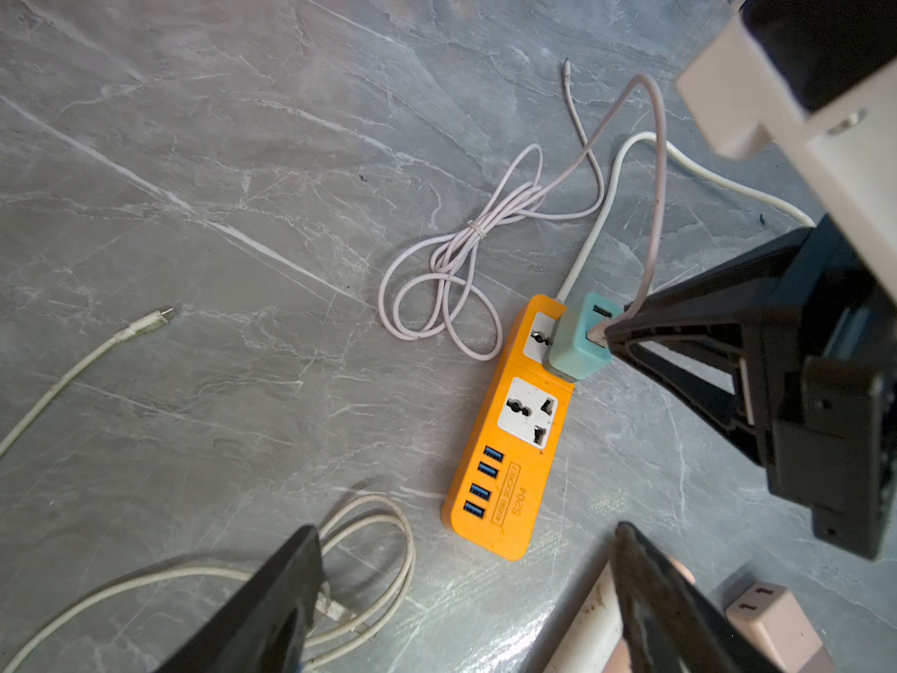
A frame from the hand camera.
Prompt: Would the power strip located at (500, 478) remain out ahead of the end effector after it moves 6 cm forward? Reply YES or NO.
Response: YES

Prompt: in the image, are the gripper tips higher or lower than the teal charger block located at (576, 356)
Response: The gripper tips are lower in the image.

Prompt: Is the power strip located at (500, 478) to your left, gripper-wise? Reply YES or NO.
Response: NO

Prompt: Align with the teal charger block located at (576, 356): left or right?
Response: For the teal charger block located at (576, 356), it's right.

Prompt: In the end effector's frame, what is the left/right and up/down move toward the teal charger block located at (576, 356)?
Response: The in-plane displacement from the gripper axis to the teal charger block located at (576, 356) amounts to 6.4 cm right and 2.6 cm down.

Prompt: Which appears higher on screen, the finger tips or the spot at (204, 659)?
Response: The finger tips are higher in the image.

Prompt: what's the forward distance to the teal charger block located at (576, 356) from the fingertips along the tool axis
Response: Roughly 13.0 cm ahead of the tips.

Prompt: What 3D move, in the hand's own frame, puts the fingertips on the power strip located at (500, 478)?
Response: Using the gripper's own axes, the move from the fingertips to the power strip located at (500, 478) is 1.9 cm right, 8.7 cm down and 10.1 cm forward.

